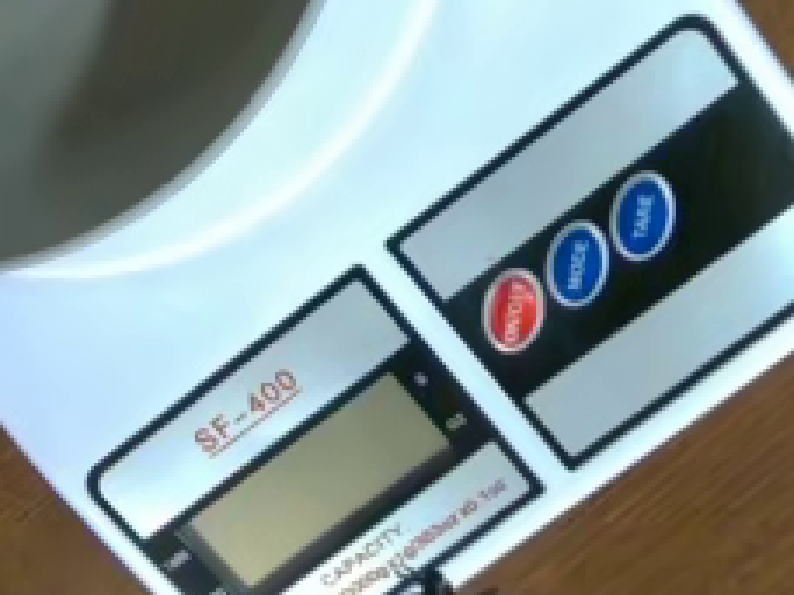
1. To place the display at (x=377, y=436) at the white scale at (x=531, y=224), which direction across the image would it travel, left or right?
right
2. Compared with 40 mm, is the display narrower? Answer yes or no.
Yes.
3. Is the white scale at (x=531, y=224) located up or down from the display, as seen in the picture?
up
